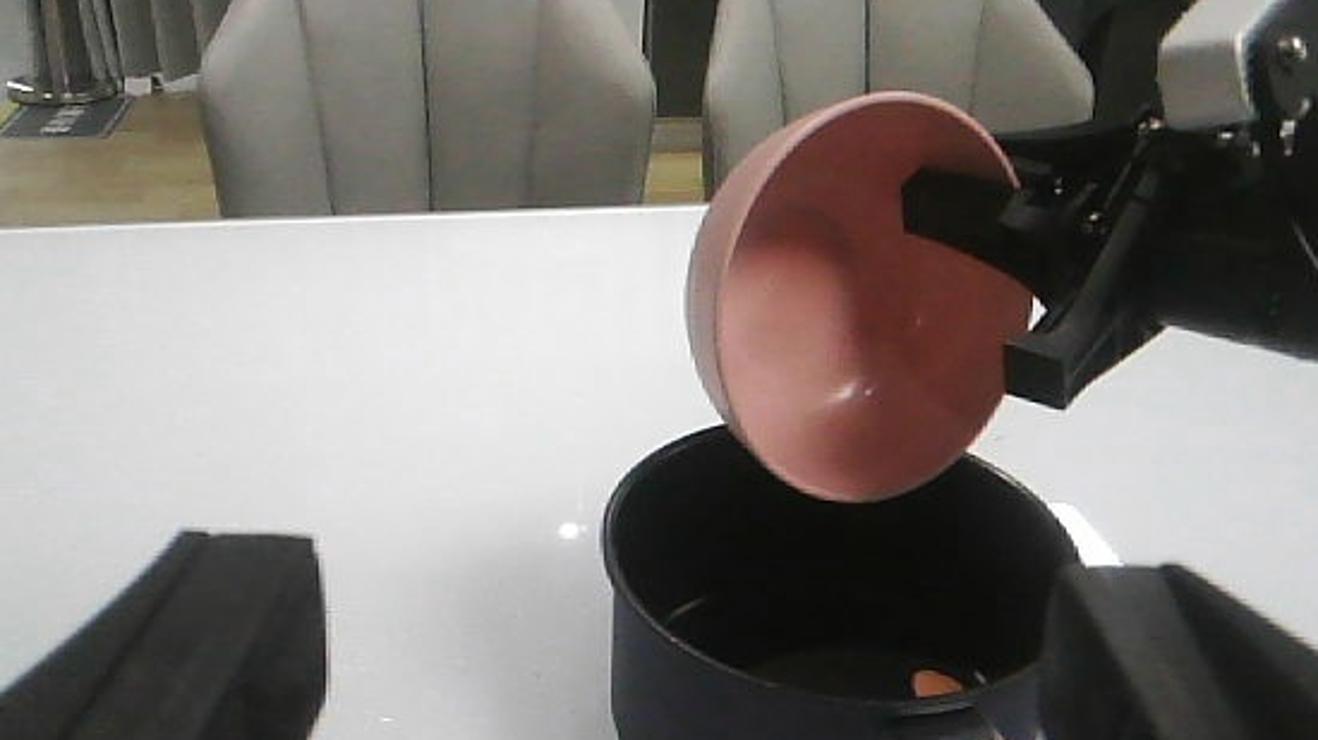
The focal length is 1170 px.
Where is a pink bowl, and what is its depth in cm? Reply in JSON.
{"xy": [847, 334], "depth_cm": 41.6}
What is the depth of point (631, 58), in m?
1.289
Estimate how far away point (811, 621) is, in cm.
49.4
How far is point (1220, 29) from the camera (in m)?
0.264
